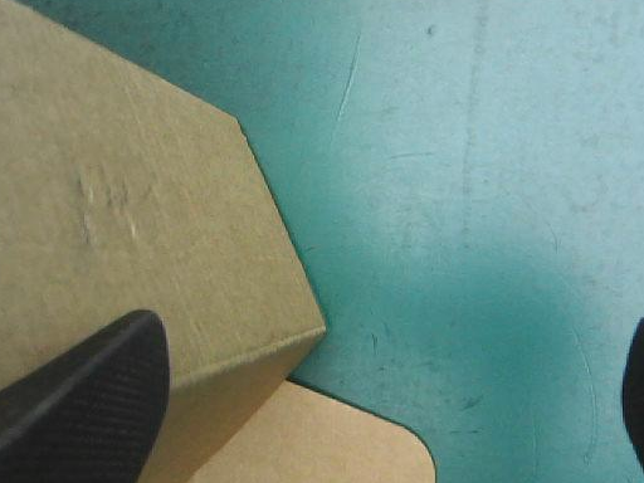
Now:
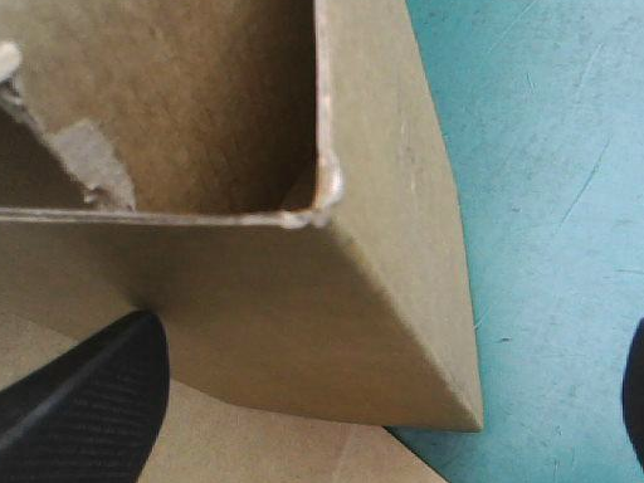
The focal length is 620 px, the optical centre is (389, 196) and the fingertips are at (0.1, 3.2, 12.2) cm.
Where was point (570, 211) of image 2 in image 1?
[340, 112]
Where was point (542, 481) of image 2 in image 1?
[366, 354]
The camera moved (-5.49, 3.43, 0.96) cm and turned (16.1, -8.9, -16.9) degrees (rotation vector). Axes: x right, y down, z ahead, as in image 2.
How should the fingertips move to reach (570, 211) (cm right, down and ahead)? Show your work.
Same point in image 1: (340, 112)
Lens distortion: small
Without the rotation = (340, 112) rotated by (-16.1, 8.9, 16.9) degrees = (437, 289)
Parallax in x = 437 - 570 = -133 px
Pixels from centre = 437 - 389 = 48 px
Depth = (focal length * move right - pixels from centre * move ahead) / parallax = (620 * (-5.49) - 48 * 0.96) / (-133) = (-3403.8 - 46.08) / (-133) = -3449.88 / (-133) = 25.9 cm
Right of the camera = (x - centre x) * depth / focal length = (570 - 389) * 25.9 / 620 = 7.6 cm
Down from the camera = (y - centre y) * depth / focal length = (211 - 196) * 25.9 / 620 = 0.6 cm
Offset = (right, down, depth) - fingertips = (7.6, 0.6, 25.9) - (0.1, 3.2, 12.2) = (7.5, -2.6, 13.7) cm
Is that point where the fingertips would close? no
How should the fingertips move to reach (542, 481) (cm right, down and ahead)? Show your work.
Same point in image 1: (366, 354)
Lens distortion: small
Without the rotation = (366, 354) rotated by (-16.1, 8.9, 16.9) degrees = (386, 556)
Parallax in x = 386 - 542 = -156 px
Pixels from centre = 386 - 389 = -3 px
Depth = (focal length * move right - pixels from centre * move ahead) / parallax = (620 * (-5.49) - (-3) * 0.96) / (-156) = (-3403.8 - (-2.88)) / (-156) = -3400.92 / (-156) = 21.8 cm
Right of the camera = (x - centre x) * depth / focal length = (542 - 389) * 21.8 / 620 = 5.4 cm
Down from the camera = (y - centre y) * depth / focal length = (481 - 196) * 21.8 / 620 = 10.0 cm
Offset = (right, down, depth) - fingertips = (5.4, 10.0, 21.8) - (0.1, 3.2, 12.2) = (5.3, 6.8, 9.6) cm
Is that point where the fingertips would close? no
